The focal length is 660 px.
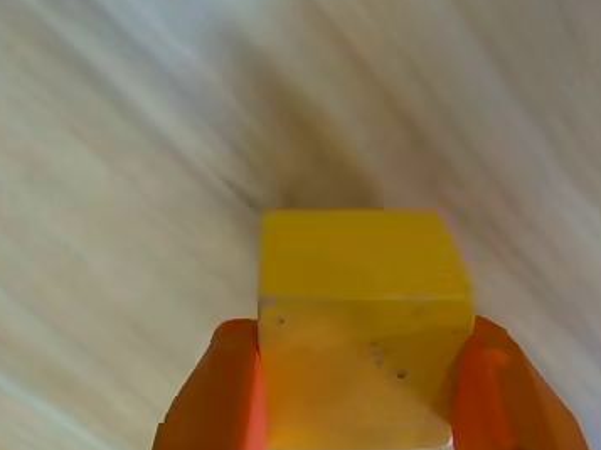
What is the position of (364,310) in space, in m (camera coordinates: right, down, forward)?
(0.012, 0.016, 0.123)

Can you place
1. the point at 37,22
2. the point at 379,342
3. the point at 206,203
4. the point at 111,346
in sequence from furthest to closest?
the point at 111,346, the point at 206,203, the point at 37,22, the point at 379,342

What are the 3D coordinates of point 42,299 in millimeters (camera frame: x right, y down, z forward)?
(-70, 20, 181)

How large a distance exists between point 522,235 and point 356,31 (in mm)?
68

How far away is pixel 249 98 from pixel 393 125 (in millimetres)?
34

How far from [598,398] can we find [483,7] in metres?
0.127

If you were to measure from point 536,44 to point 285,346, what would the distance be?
8.6 cm

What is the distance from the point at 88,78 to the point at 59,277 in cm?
5.6

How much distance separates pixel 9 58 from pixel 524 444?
13.1 centimetres

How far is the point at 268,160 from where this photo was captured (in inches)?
6.36

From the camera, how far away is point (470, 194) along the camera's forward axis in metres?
0.165

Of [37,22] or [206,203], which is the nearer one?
[37,22]

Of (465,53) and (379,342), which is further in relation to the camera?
(465,53)

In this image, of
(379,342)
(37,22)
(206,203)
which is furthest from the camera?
(206,203)

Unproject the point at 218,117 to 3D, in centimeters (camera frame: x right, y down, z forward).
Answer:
(-1.9, -2.4, 15.6)

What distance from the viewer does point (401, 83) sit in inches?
5.99

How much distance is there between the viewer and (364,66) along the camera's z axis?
5.92 inches

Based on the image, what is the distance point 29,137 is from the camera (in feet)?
0.522

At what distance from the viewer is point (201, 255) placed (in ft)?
0.572

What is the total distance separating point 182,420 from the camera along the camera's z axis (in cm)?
10.7

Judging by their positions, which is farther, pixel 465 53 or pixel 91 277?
pixel 91 277

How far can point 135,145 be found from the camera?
16.0 centimetres

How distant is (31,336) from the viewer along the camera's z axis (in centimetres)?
18.8
